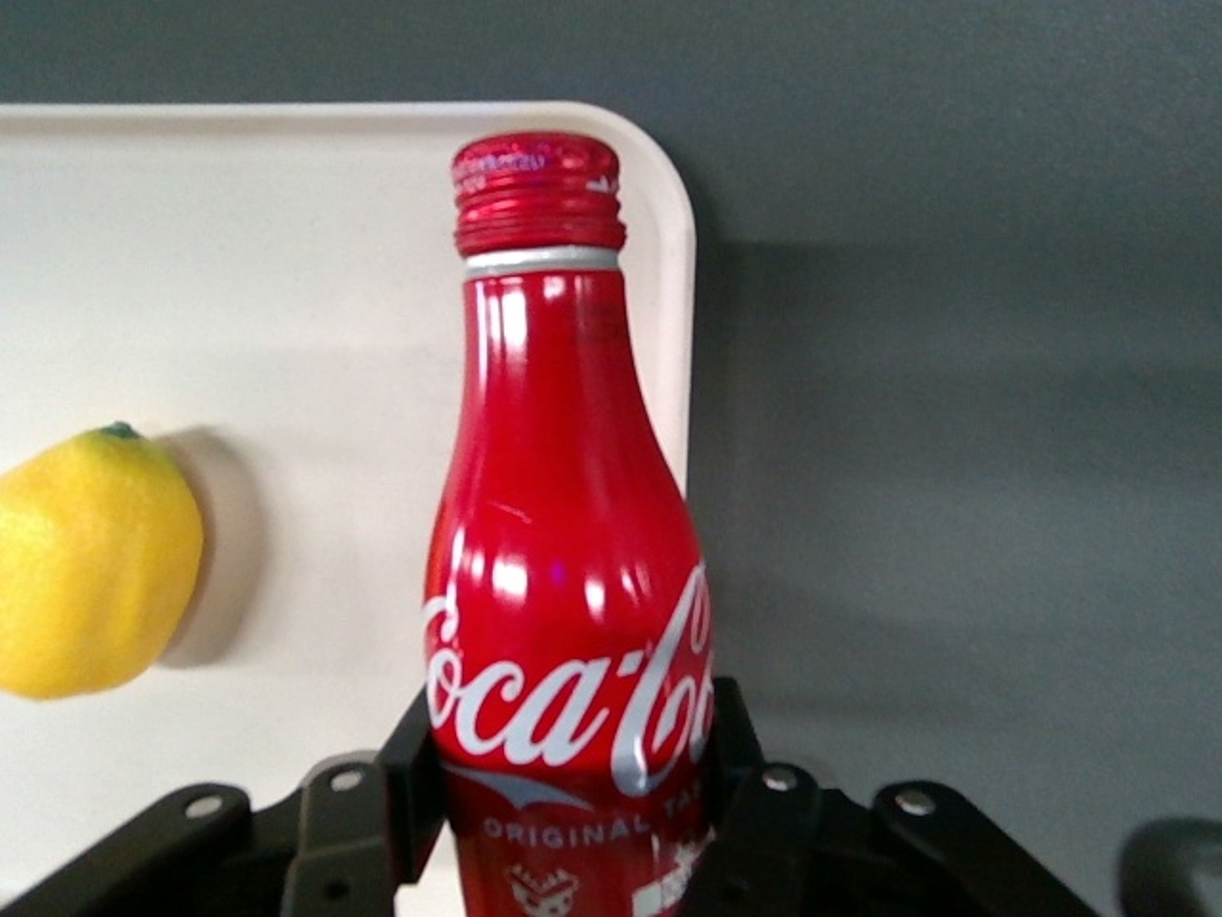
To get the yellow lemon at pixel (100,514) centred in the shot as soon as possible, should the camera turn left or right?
left
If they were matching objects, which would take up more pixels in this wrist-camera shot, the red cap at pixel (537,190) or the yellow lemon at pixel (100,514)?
the red cap
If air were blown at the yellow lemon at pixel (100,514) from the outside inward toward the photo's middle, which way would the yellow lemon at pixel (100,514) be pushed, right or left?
right
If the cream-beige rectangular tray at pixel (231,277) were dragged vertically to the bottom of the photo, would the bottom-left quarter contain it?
yes
